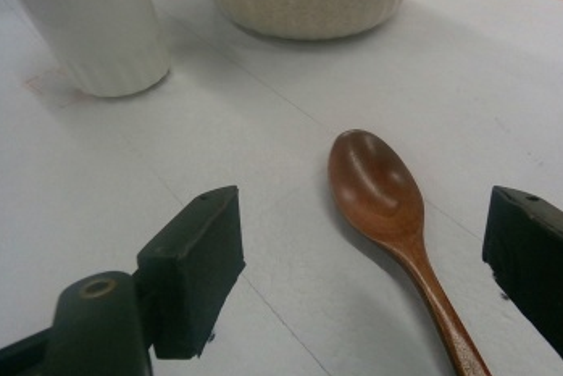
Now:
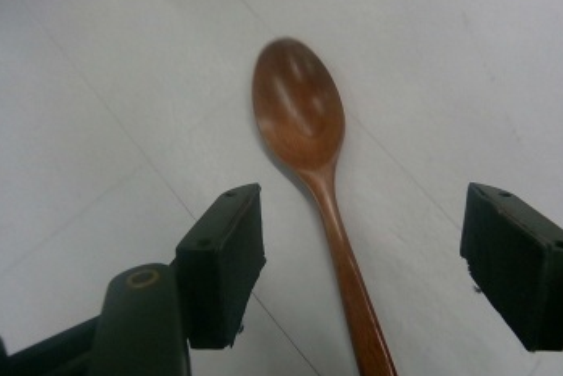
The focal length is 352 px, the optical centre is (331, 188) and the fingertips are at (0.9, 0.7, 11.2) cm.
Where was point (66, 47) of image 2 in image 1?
[140, 149]
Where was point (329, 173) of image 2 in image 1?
[419, 243]
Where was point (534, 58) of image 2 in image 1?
out of view
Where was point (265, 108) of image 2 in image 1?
[343, 184]
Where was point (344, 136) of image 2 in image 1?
[424, 210]
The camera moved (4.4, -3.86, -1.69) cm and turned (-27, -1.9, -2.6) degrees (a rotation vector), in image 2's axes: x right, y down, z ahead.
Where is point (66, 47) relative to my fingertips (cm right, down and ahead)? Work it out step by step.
Match in image 1: (140, 149)
Lens distortion: small
With the camera's turn undone = (140, 149) rotated by (27, 1.9, 2.6) degrees = (126, -51)
Disparity in y = -51 - 47 = -98 px
Pixels from centre = -51 - 188 = -239 px
Depth = (focal length * move down - pixels from centre * move ahead) / disparity = (352 * (-3.86) - (-239) * (-1.69)) / (-98) = (-1358.72 - 403.91) / (-98) = -1762.63 / (-98) = 18.0 cm
Right of the camera ≈ -13.7 cm
Down from the camera ≈ -7.3 cm
Offset = (right, down, depth) - fingertips = (-13.7, -7.3, 18.0) - (0.9, 0.7, 11.2) = (-14.6, -8.0, 6.8) cm
Between the fingers? no
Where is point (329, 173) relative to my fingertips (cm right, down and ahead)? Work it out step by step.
Match in image 1: (419, 243)
Lens distortion: small
With the camera's turn undone = (419, 243) rotated by (27, 1.9, 2.6) degrees = (436, 77)
Disparity in x = 436 - 329 = 107 px
Pixels from centre = 436 - 331 = 105 px
Depth = (focal length * move right - pixels from centre * move ahead) / disparity = (352 * 4.4 - 105 * (-1.69)) / 107 = (1548.8 - (-177.45)) / 107 = 1726.25 / 107 = 16.1 cm
Right of the camera = (x - centre x) * depth / focal length = (329 - 331) * 16.1 / 352 = -0.1 cm
Down from the camera = (y - centre y) * depth / focal length = (173 - 188) * 16.1 / 352 = -0.7 cm
Offset = (right, down, depth) - fingertips = (-0.1, -0.7, 16.1) - (0.9, 0.7, 11.2) = (-1.0, -1.4, 4.9) cm
Between the fingers? no
